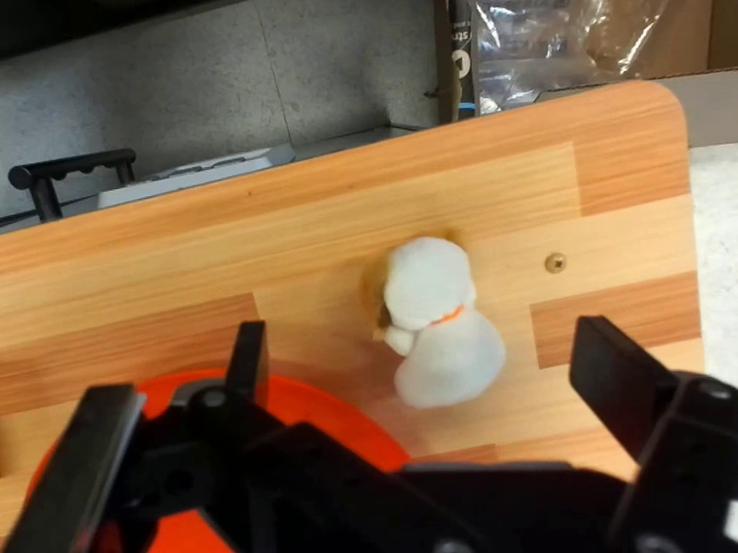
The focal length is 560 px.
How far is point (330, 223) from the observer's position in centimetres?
22.5

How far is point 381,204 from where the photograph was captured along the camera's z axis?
225 millimetres

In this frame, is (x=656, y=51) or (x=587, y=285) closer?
(x=587, y=285)

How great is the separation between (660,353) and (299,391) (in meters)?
0.151

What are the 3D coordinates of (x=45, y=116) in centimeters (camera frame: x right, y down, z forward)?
(-45.6, -22.7, 76.7)

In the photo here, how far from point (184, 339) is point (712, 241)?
0.841 metres

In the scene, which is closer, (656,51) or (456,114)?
(456,114)

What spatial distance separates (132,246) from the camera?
225 millimetres

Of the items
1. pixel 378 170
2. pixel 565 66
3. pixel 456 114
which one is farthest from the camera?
pixel 565 66

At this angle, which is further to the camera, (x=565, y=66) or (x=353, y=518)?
(x=565, y=66)

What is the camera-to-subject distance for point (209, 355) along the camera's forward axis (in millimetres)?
238

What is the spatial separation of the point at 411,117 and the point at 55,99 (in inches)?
19.66

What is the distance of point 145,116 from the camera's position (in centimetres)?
77.5

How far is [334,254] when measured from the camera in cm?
22.9

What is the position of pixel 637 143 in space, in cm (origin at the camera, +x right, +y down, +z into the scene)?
(10.1, -5.1, 22.2)

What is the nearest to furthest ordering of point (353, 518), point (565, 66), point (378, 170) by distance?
point (353, 518) → point (378, 170) → point (565, 66)

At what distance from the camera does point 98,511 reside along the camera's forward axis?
0.078 meters

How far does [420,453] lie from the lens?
0.254 m

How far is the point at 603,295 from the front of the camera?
0.237m

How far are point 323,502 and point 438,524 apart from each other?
0.016 m

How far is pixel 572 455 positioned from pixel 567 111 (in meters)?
0.146

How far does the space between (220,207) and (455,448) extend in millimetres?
146

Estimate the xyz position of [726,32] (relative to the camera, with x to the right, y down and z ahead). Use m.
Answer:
(0.442, -0.304, 0.738)
